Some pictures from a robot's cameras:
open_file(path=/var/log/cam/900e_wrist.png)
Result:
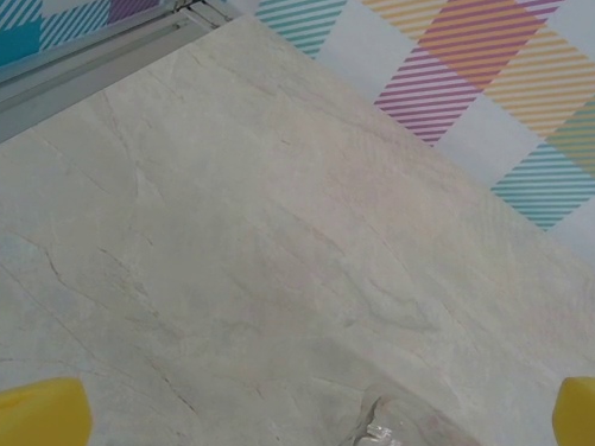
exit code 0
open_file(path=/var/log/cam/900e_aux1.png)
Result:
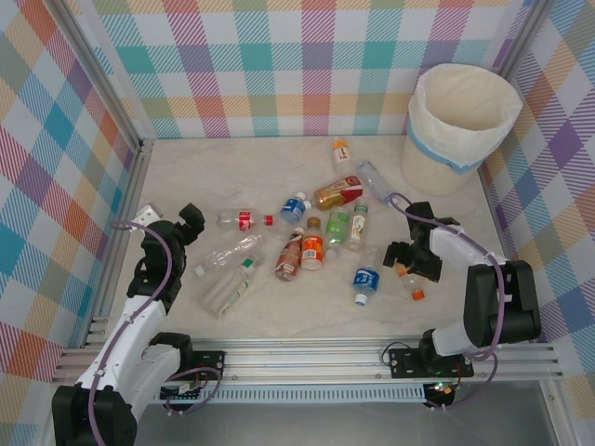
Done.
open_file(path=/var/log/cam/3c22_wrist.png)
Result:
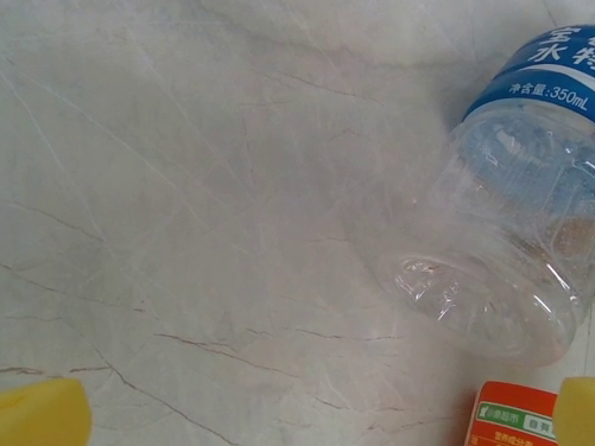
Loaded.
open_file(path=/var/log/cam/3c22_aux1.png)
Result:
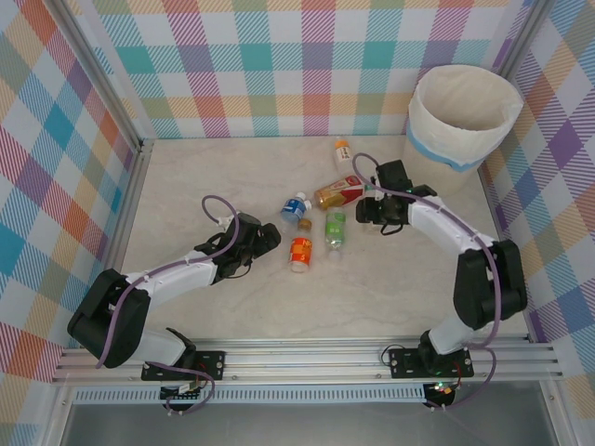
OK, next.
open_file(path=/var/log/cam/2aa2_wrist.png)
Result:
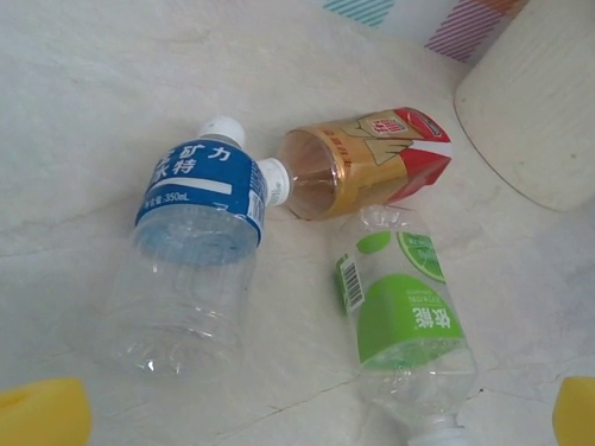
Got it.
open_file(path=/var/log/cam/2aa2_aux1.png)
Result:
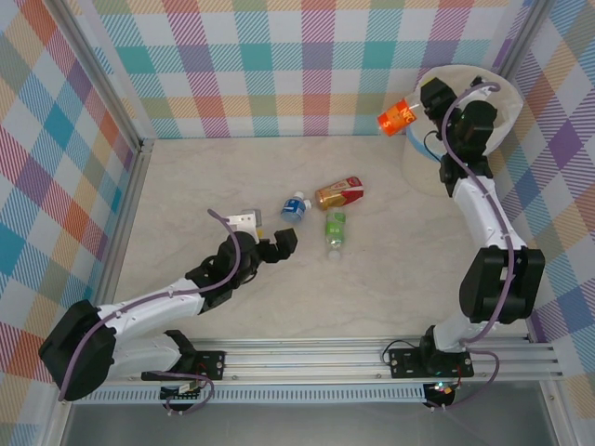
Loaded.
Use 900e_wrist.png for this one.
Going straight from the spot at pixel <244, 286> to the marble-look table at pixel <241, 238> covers 4 centimetres.
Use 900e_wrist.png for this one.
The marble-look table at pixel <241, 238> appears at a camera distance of 34 centimetres.
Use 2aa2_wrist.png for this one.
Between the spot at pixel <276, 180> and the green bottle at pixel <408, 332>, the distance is 12 centimetres.
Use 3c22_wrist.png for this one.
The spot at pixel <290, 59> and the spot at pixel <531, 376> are 17 centimetres apart.
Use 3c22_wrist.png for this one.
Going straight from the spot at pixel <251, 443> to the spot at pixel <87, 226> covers 8 centimetres.
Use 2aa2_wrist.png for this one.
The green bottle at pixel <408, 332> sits 26 centimetres from the camera.
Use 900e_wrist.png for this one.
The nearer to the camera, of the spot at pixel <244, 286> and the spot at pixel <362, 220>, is the spot at pixel <244, 286>.
